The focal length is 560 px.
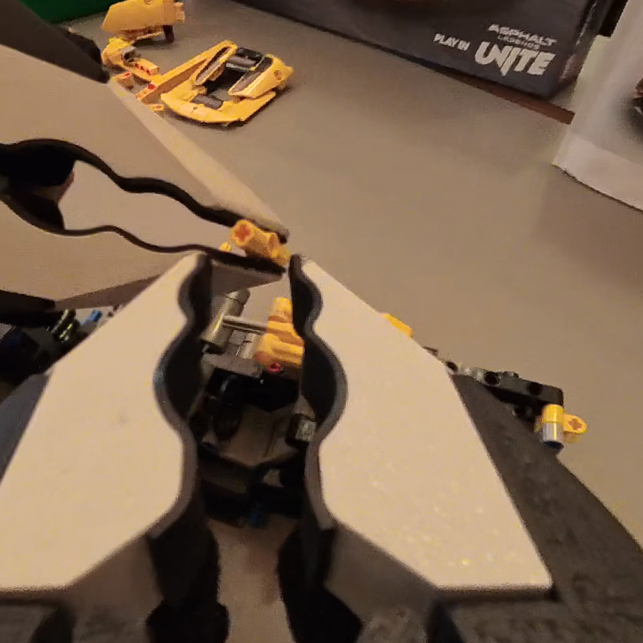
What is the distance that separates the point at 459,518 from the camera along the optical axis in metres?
0.073

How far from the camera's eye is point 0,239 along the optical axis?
5.52 inches

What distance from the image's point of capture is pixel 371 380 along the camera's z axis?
9.5 cm

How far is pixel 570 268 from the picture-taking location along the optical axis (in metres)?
0.323

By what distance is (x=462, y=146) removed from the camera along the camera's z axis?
40.4 cm

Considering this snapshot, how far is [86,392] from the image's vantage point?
0.286 feet

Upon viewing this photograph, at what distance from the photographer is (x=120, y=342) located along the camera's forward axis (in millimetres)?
99

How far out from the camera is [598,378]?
27.2 cm

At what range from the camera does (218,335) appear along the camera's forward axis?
7.87 inches
